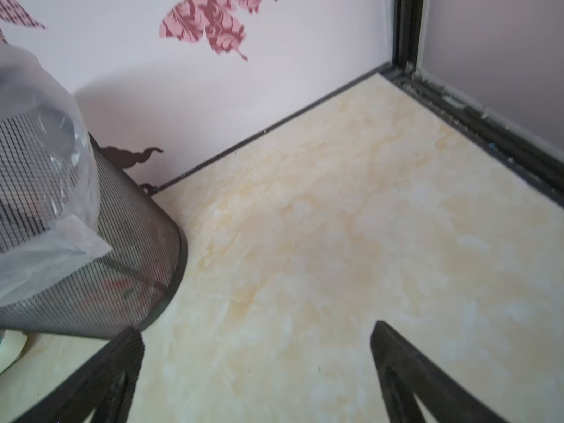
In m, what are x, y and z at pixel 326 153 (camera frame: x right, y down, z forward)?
(0.066, -0.086, 0.377)

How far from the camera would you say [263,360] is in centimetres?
25.4

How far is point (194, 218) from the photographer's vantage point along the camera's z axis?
39.5cm

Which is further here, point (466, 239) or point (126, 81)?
point (126, 81)

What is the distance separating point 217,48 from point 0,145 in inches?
12.84

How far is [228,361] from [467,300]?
0.240 m

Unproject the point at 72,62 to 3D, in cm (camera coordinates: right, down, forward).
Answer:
(-32.5, -21.5, 32.3)

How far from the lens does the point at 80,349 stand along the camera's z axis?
1.074 feet

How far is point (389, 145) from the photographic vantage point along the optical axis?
1.141 feet

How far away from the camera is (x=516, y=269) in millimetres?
235

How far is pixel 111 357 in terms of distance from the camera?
0.073 metres

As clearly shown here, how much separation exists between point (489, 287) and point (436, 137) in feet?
0.593

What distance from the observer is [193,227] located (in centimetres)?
38.4

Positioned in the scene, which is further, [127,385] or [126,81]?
[126,81]

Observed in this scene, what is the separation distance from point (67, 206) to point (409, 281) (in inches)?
12.59

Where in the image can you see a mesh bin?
(35,226)

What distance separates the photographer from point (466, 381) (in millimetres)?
208

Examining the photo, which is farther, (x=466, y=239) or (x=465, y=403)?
(x=466, y=239)
